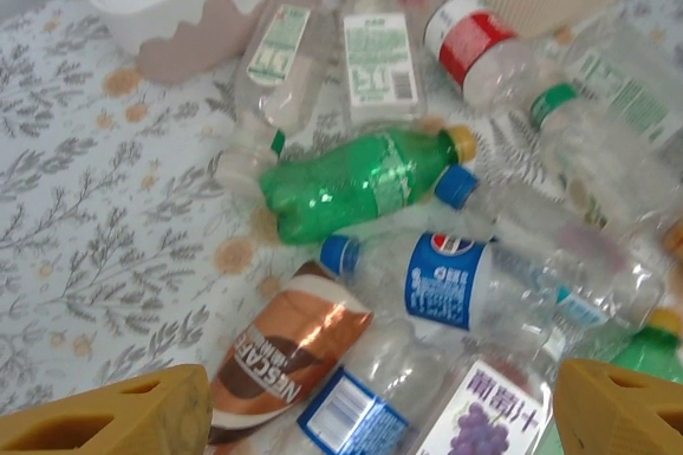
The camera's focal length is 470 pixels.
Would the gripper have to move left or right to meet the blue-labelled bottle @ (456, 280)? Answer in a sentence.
Relative to the end effector, the blue-labelled bottle @ (456, 280) falls on the right.
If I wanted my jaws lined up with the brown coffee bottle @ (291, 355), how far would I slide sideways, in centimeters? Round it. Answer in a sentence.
The horizontal offset in the image from the tool tip to the brown coffee bottle @ (291, 355) is 5 centimeters to the left.
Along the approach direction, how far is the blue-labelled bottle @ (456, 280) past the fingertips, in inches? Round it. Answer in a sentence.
The along-axis distance from the fingertips to the blue-labelled bottle @ (456, 280) works out to 6 inches.
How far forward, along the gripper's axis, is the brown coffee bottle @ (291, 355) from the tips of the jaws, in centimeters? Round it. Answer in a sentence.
Measured along the approach axis, the fingertips are short of the brown coffee bottle @ (291, 355) by 14 centimeters.
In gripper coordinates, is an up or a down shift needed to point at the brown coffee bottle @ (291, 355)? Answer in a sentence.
In the end effector's frame, the vertical direction toward the brown coffee bottle @ (291, 355) is down.
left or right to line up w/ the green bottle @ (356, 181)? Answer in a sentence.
To reach the green bottle @ (356, 181), the hand has to go left.
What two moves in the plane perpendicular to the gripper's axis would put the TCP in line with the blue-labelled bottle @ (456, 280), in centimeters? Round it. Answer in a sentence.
To line the gripper up with the blue-labelled bottle @ (456, 280) in its own frame, it should move 5 centimeters to the right and 8 centimeters down.
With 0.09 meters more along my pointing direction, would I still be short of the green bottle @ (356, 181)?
Yes.
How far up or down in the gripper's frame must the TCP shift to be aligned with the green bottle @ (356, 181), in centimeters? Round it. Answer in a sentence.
The TCP, moving up or down in the gripper's own frame to center on the green bottle @ (356, 181), needs to go 5 centimeters down.
